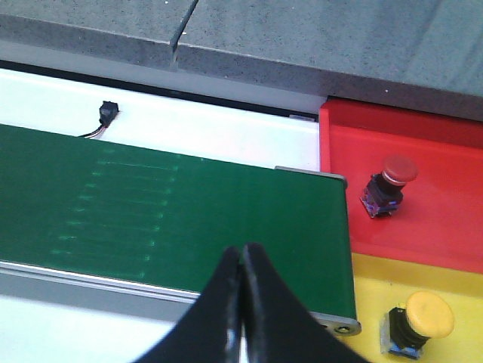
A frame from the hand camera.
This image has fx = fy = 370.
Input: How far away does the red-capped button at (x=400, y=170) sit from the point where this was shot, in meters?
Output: 0.390 meters.
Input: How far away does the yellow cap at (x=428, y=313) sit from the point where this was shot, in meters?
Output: 0.292 meters.
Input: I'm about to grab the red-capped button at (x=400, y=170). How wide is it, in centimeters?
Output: 3.5 centimeters.
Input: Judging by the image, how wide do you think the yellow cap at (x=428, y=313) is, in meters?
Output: 0.036 meters.
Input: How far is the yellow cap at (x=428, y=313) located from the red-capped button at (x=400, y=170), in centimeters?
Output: 15.1 centimeters.
